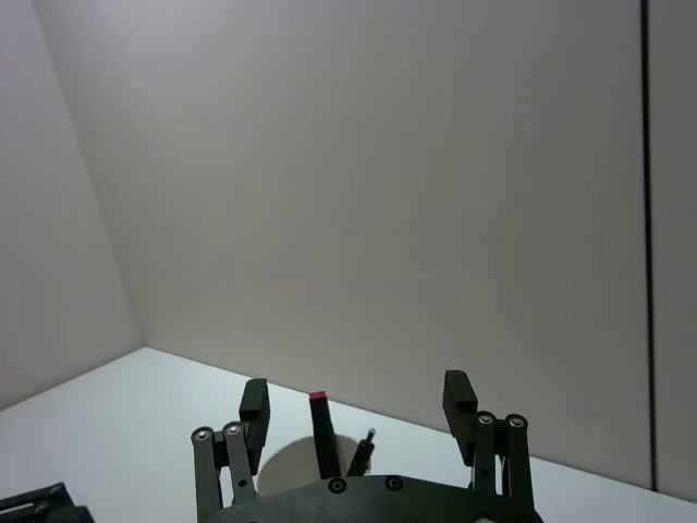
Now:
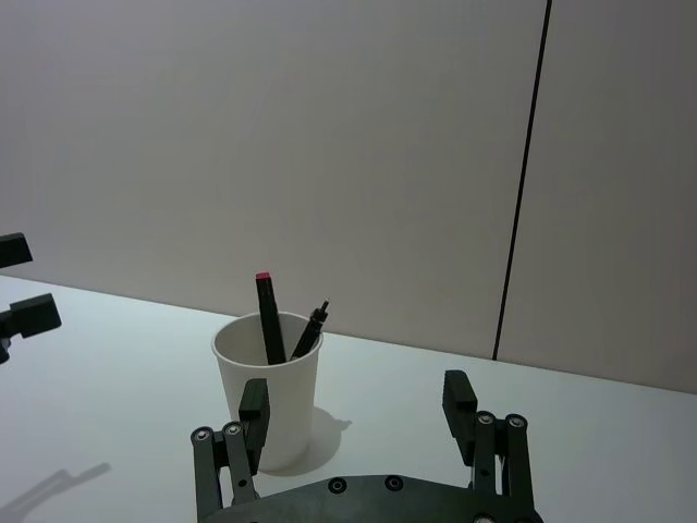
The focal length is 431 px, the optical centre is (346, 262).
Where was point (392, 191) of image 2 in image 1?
[482, 273]
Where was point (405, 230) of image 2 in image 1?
[505, 317]
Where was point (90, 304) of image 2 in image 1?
[226, 386]
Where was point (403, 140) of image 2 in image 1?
[485, 215]
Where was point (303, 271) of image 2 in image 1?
[402, 361]
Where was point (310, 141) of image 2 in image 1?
[389, 226]
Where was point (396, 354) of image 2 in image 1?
hidden
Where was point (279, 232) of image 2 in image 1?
[373, 320]
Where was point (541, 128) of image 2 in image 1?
[669, 179]
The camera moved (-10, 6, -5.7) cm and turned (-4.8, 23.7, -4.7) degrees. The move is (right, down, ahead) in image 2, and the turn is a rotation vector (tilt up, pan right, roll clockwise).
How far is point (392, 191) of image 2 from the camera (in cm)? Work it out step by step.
Same point in image 1: (482, 273)
Lens distortion: small
With the camera's turn undone = (482, 273) rotated by (4.8, -23.7, 4.7) degrees = (300, 240)
Disparity in x = 300 − 392 = -92 px
Pixels from centre = 300 − 346 = -46 px
Depth = (focal length × move right − pixels from centre × move ahead) / disparity = (431 × (-10) − (-46) × (-5.7)) / (-92) = (-4310 − 262.2) / (-92) = -4572.2 / (-92) = 49.7 cm
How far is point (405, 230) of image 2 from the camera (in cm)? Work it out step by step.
Same point in image 1: (505, 317)
Lens distortion: small
With the camera's turn undone = (505, 317) rotated by (4.8, -23.7, 4.7) degrees = (316, 283)
Disparity in x = 316 − 405 = -89 px
Pixels from centre = 316 − 346 = -30 px
Depth = (focal length × move right − pixels from centre × move ahead) / disparity = (431 × (-10) − (-30) × (-5.7)) / (-89) = (-4310 − 171) / (-89) = -4481 / (-89) = 50.3 cm
